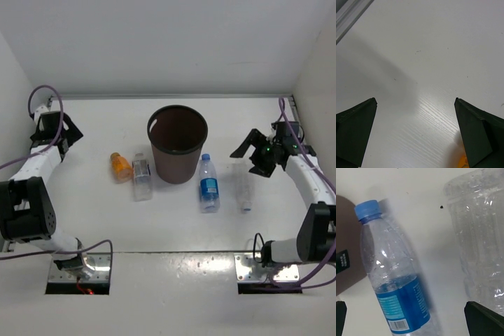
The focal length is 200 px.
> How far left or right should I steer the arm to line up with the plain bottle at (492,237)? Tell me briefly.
It comes to 9.4 centimeters right.
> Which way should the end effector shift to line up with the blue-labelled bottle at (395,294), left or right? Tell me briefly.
It's left for the blue-labelled bottle at (395,294).
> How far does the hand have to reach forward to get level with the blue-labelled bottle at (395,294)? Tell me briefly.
Around 7.2 centimeters to go.
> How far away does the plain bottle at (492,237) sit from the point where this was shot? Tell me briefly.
Estimated at 21.8 centimeters.
